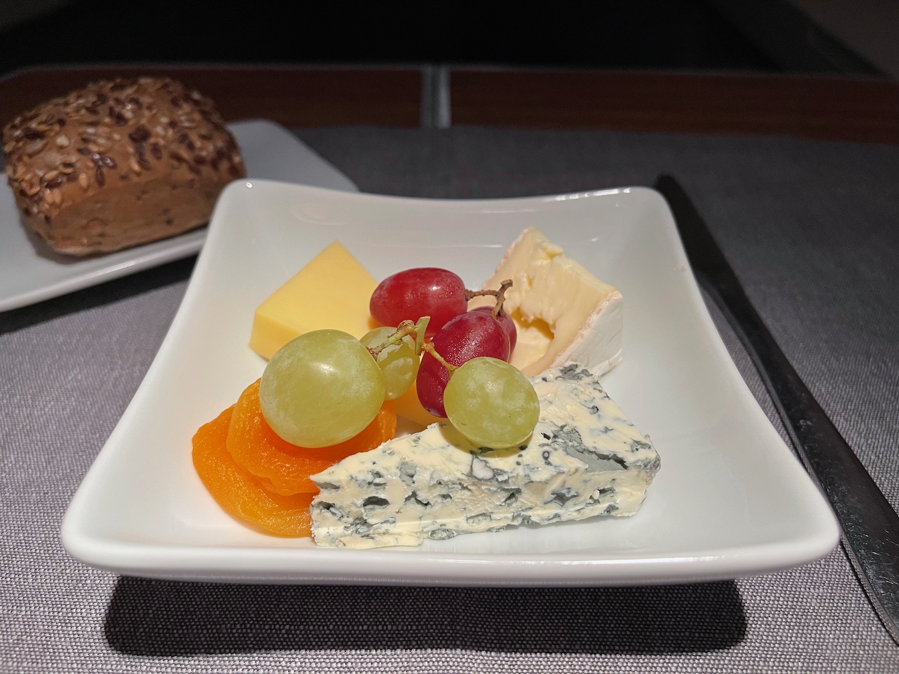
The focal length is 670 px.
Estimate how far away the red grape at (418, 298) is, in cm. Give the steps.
Endpoints: (369, 301), (467, 301)
Physical size ~ 2.5 cm
Size in pixels = 467 - 369 = 98 px
Depth = focal length * physical size / size in pixels = 670 * 2.5 / 98 = 17.1 cm
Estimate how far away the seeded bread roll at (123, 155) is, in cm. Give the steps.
Endpoints: (15, 200), (227, 129)
Physical size ~ 7.6 cm
Size in pixels = sqrt((227 - 15)**2 + (200 - 129)**2) = 224 px
Depth = focal length * physical size / size in pixels = 670 * 7.6 / 224 = 22.7 cm
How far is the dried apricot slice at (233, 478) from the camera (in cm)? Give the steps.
Endpoints: (207, 422), (308, 536)
Physical size ~ 3.1 cm
Size in pixels = sqrt((308 - 207)**2 + (536 - 422)**2) = 152 px
Depth = focal length * physical size / size in pixels = 670 * 3.1 / 152 = 13.7 cm
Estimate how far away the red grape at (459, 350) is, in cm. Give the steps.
Endpoints: (419, 400), (502, 326)
Physical size ~ 2.5 cm
Size in pixels = sqrt((502 - 419)**2 + (400 - 326)**2) = 111 px
Depth = focal length * physical size / size in pixels = 670 * 2.5 / 111 = 15.1 cm
